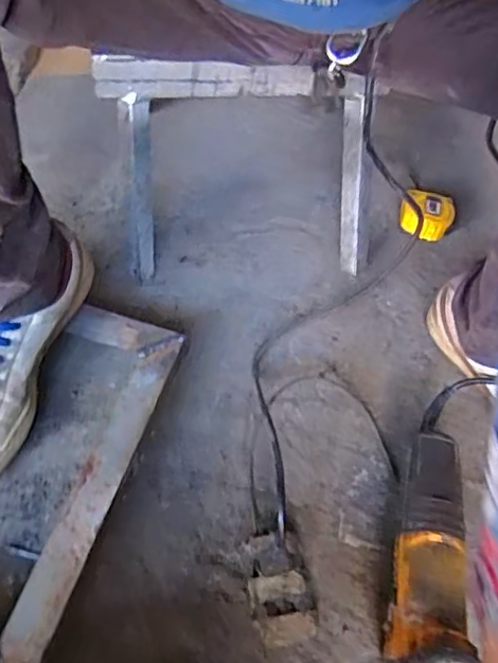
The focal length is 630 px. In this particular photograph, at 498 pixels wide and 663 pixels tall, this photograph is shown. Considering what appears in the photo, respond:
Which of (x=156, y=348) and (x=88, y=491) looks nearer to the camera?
(x=88, y=491)

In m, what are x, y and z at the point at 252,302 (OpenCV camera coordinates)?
(0.004, -0.035, 0.753)

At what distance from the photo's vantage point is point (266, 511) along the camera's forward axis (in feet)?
1.94

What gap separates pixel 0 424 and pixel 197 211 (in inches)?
14.42

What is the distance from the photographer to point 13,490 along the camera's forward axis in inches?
23.74

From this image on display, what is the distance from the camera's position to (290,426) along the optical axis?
664 mm

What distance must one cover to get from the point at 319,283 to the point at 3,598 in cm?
47.4

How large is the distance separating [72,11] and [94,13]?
1.8 cm

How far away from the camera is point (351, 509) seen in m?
0.61

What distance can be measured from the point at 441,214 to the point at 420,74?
0.35 metres

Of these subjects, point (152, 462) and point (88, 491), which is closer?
point (88, 491)

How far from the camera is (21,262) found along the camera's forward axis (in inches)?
19.95

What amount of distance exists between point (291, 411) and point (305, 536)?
134mm

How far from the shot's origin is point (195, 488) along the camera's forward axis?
2.017 ft

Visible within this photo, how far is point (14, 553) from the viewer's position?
0.57 meters

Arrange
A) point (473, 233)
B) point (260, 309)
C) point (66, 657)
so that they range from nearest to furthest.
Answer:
1. point (66, 657)
2. point (260, 309)
3. point (473, 233)

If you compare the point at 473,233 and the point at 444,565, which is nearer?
the point at 444,565

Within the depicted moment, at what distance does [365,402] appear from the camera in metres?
0.69

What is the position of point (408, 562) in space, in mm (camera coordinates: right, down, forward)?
(136, 197, 535)

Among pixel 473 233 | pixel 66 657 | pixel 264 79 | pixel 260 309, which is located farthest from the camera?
pixel 473 233

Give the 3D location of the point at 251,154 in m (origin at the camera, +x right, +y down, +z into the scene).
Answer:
(0.004, -0.258, 0.917)

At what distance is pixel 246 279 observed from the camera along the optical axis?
77.7 centimetres

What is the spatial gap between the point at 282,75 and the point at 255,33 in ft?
0.62
